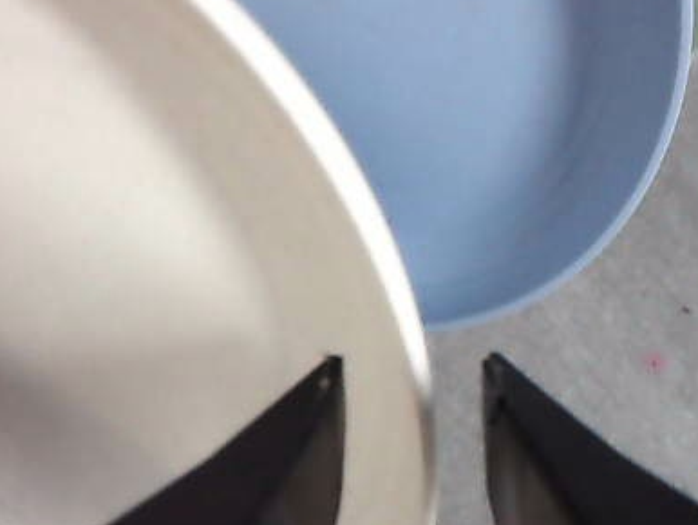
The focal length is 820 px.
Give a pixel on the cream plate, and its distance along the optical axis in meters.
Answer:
(94, 236), 0.173 meters

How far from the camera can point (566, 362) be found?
34.1cm

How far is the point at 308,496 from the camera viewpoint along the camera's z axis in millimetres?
104

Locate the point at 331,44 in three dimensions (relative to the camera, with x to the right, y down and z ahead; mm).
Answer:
(-5, -69, 256)

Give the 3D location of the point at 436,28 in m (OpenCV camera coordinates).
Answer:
(0.026, -0.069, 0.238)

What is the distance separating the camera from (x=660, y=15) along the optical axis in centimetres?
19.3

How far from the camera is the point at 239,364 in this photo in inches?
6.73

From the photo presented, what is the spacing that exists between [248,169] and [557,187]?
123 millimetres

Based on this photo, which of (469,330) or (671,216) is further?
(671,216)

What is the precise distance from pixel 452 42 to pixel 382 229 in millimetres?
131

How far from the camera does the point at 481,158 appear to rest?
24.9 cm

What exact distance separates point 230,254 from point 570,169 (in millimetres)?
116

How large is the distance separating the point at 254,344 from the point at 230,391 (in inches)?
0.55

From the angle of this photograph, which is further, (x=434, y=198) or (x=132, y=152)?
(x=434, y=198)

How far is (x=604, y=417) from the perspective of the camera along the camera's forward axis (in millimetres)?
334

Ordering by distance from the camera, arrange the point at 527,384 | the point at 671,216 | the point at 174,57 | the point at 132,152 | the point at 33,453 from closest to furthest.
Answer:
1. the point at 527,384
2. the point at 174,57
3. the point at 132,152
4. the point at 33,453
5. the point at 671,216

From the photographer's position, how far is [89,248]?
6.90 inches

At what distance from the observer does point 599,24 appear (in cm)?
21.0
